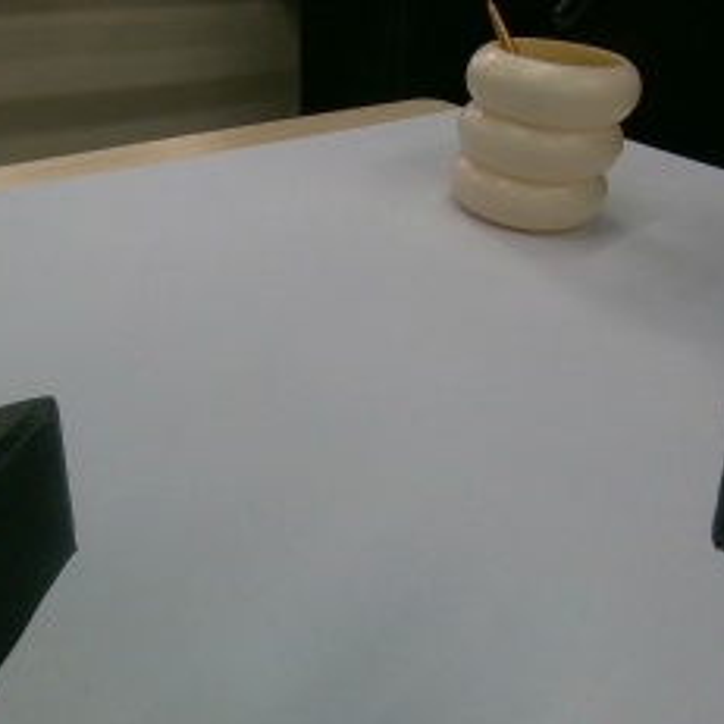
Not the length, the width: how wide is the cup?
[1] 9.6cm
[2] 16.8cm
[1]
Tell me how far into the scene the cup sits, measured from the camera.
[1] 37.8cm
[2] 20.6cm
[1]
